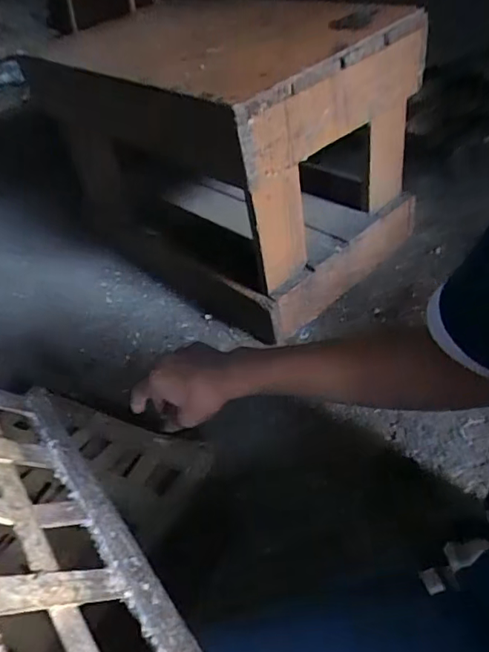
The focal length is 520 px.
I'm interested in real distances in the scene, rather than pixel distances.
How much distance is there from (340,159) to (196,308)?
1.465ft

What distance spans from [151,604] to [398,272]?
0.801 metres

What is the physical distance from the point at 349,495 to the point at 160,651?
410 mm

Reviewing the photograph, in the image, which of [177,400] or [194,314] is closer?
[177,400]

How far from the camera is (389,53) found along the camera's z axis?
797 mm

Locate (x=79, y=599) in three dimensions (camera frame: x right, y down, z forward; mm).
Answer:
(-106, 176, 333)

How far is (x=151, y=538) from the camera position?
630 millimetres

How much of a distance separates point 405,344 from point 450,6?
0.704 m

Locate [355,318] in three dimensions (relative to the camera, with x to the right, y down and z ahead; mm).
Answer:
(203, -14, 952)

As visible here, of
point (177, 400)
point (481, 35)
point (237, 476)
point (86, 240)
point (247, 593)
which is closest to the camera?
point (177, 400)

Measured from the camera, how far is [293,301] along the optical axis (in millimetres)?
897

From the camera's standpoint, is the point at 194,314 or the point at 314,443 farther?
the point at 194,314

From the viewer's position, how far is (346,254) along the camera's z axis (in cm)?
95.7

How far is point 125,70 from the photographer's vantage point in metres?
0.814

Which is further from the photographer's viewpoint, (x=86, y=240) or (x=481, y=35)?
(x=86, y=240)

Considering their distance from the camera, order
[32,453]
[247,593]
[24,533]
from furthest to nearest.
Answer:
1. [247,593]
2. [32,453]
3. [24,533]

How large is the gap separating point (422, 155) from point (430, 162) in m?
0.031

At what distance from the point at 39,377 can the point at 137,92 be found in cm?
52.7

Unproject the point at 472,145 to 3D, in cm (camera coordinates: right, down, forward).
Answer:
(47.2, -37.5, 107.2)

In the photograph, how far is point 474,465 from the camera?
690 mm

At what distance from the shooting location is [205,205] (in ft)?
3.821

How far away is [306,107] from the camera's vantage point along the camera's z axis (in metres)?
0.742

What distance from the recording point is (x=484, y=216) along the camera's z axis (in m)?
1.070
